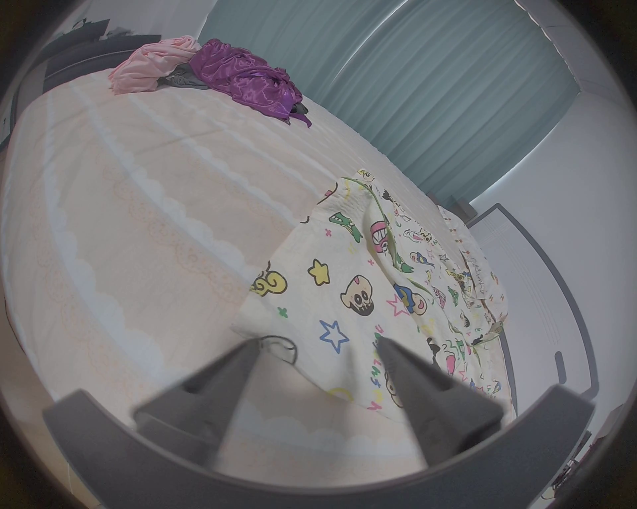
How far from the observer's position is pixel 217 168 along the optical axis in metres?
0.15

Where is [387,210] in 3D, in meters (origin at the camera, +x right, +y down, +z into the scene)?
(0.128, -0.080, 0.295)

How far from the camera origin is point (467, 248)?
69.0 cm

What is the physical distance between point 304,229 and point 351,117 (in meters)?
1.53

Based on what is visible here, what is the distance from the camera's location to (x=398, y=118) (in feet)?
3.49

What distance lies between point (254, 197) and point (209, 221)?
54 millimetres

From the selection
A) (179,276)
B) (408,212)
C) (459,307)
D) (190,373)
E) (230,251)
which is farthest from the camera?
(408,212)

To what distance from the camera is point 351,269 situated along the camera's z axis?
0.16 m

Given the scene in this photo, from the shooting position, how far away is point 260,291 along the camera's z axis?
4.15 inches

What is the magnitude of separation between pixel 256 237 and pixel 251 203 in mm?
39

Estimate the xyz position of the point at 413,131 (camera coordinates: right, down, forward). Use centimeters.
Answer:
(78.4, -100.2, 108.9)

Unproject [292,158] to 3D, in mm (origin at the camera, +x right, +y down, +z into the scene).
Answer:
(-39, -148, 243)

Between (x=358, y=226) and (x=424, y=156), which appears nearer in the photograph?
(x=358, y=226)

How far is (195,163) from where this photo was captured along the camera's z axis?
0.446ft

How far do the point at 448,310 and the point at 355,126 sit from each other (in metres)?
1.51

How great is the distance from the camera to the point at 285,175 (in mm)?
206

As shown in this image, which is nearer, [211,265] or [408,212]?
[211,265]

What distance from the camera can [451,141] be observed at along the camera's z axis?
40.81 inches

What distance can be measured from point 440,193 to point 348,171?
1.59 meters

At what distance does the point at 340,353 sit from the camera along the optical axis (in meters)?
0.11

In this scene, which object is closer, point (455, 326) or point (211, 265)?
point (211, 265)

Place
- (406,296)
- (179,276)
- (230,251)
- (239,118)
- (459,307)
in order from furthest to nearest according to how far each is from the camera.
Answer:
(459,307) → (239,118) → (406,296) → (230,251) → (179,276)

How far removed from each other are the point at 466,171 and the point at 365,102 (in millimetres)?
1090
